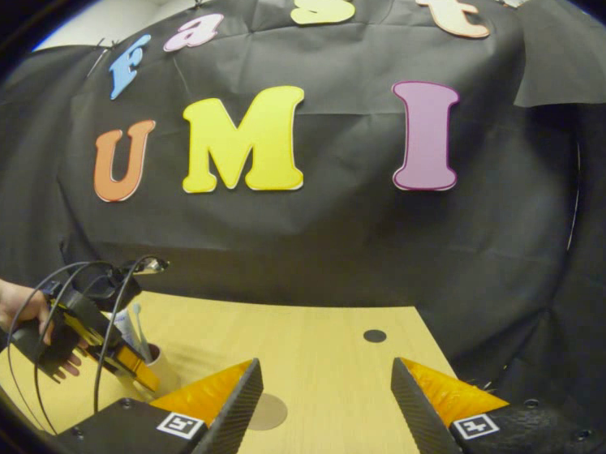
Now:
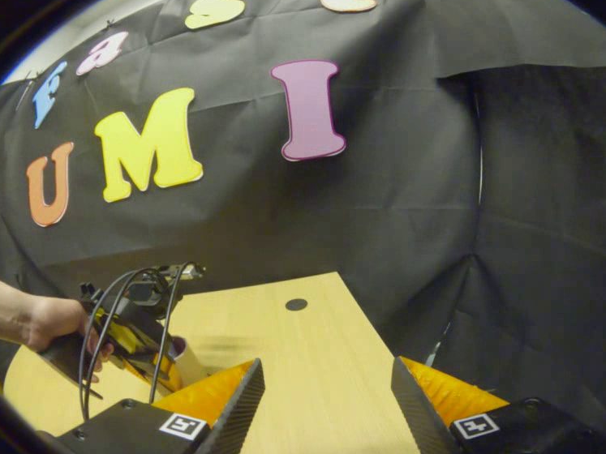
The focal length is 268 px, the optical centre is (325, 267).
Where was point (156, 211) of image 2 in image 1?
[241, 213]
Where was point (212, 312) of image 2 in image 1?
[284, 332]
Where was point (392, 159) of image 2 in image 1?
[494, 202]
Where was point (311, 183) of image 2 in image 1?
[417, 215]
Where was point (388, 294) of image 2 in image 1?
[462, 336]
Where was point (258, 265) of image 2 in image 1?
[342, 290]
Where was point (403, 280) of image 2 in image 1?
[477, 324]
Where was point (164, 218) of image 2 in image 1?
[249, 222]
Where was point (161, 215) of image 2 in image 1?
[246, 218]
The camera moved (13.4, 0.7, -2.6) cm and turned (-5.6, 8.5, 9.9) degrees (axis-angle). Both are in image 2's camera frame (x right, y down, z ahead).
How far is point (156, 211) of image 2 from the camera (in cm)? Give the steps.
Same point in image 1: (241, 213)
Lens distortion: too large to triangulate
Depth ~ 61.8 cm
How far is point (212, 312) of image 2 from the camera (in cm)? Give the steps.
Same point in image 1: (284, 332)
Lens distortion: too large to triangulate
Depth ~ 63.1 cm
